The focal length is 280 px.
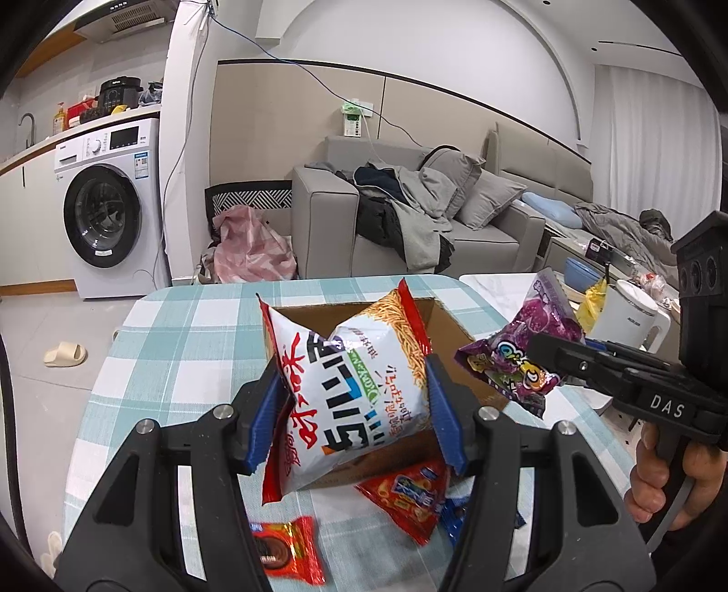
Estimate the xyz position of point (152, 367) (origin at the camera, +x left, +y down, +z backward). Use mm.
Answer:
(289, 113, -303)

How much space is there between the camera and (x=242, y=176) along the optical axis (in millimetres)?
1592

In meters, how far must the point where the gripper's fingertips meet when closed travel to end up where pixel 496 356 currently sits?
0.07

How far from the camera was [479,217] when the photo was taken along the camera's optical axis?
5.162ft

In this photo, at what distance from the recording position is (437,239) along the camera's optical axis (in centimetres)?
120.7

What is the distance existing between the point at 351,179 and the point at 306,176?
288mm

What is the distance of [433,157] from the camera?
1.63 m

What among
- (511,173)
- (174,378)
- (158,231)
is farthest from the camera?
(511,173)

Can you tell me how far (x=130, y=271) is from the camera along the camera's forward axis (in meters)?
1.04

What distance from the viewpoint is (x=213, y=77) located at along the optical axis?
1.13 meters

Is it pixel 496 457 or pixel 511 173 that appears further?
pixel 511 173

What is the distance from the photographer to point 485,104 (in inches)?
72.52

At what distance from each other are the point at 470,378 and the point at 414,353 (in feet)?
0.62

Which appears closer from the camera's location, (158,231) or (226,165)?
(158,231)

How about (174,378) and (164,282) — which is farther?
(164,282)

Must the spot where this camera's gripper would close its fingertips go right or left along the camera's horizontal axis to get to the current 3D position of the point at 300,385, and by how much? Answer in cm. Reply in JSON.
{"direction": "left", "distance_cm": 2.0}

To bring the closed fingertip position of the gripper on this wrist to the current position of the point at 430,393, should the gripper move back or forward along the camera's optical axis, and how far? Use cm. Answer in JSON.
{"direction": "back", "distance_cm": 2.8}

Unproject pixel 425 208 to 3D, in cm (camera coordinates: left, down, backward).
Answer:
(-33.9, -39.4, -134.1)

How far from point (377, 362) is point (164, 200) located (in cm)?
132.1

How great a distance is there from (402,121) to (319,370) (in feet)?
6.88

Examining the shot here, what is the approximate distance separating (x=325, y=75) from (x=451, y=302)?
5.588 ft

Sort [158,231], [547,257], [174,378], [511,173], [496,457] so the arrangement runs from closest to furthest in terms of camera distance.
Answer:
1. [496,457]
2. [174,378]
3. [158,231]
4. [547,257]
5. [511,173]

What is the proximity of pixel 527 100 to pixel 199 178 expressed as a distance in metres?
2.88

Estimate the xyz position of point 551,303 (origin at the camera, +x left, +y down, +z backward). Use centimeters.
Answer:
(-9.7, 0.8, -11.6)

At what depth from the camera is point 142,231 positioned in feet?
3.22

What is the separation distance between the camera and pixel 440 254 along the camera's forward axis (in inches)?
49.26

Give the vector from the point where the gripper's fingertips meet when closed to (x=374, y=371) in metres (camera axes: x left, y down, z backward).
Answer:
(-0.006, -0.004, 0.031)
